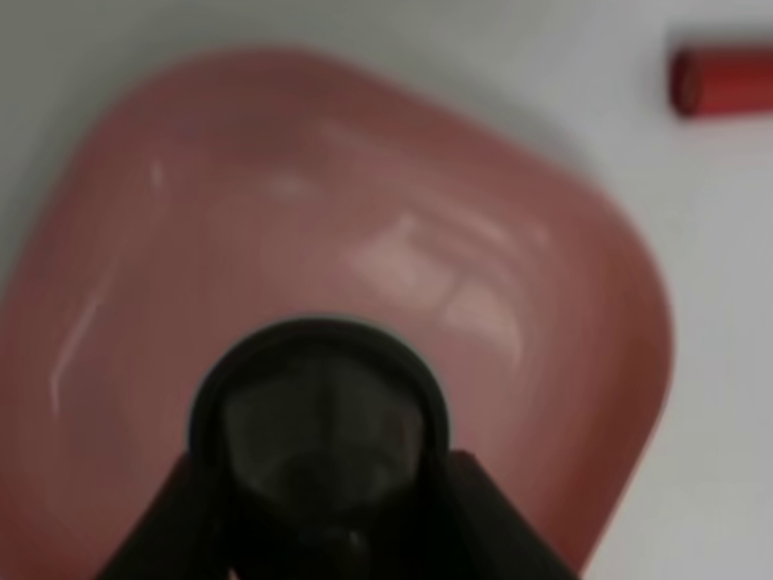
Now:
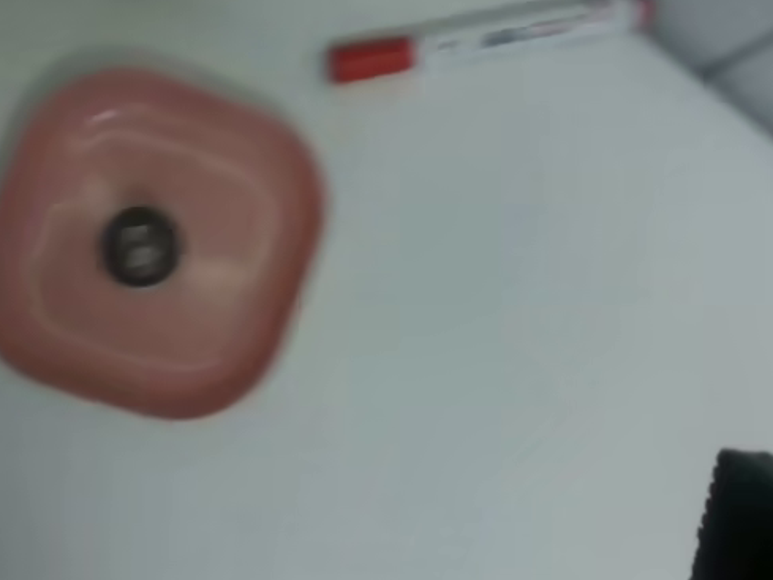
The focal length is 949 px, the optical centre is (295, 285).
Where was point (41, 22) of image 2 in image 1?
out of view
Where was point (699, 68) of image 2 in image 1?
out of view
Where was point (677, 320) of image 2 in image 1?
out of view
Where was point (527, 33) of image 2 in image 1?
out of view
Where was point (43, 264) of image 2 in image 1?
[82, 375]
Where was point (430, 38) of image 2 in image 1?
out of view
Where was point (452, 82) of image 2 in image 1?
out of view
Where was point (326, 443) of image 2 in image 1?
out of view
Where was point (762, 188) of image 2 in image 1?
out of view
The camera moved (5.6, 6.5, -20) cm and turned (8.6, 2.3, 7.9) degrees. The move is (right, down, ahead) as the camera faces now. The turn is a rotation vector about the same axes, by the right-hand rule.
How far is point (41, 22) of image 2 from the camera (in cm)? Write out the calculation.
Match in image 1: out of view, so can't triangulate
Estimated depth ≈ 40.4 cm
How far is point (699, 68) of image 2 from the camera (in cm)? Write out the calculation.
Match in image 1: out of view, so can't triangulate
Estimated depth ≈ 42.0 cm
